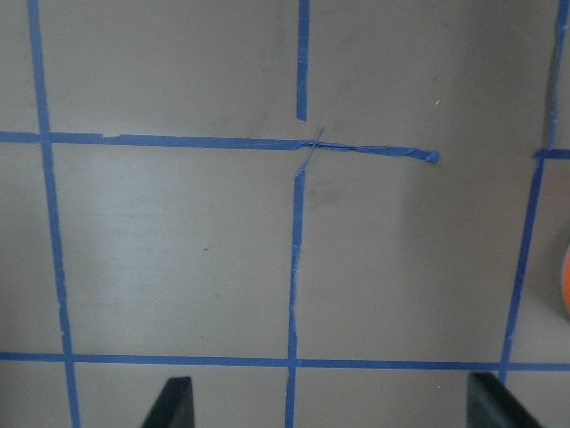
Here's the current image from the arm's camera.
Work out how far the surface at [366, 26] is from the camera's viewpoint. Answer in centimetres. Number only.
41.0
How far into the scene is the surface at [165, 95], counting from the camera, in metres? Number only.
0.425
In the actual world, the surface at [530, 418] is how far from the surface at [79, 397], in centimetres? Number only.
50.9
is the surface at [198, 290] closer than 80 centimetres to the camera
yes
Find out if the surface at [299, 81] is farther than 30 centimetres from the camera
yes
